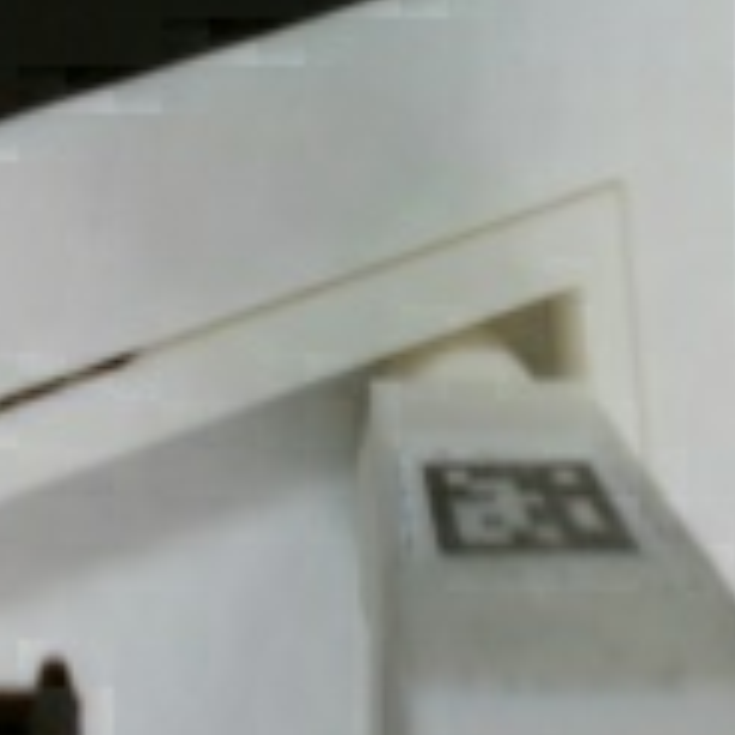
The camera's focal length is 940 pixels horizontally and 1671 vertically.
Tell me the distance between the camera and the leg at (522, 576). That's 8.8 centimeters.
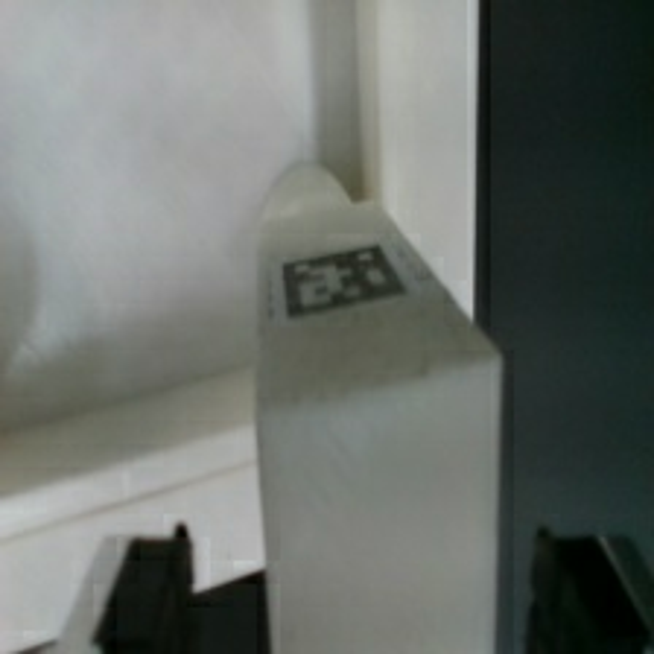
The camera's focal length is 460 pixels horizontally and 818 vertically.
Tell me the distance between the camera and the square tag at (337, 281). That's 8.6 centimeters.
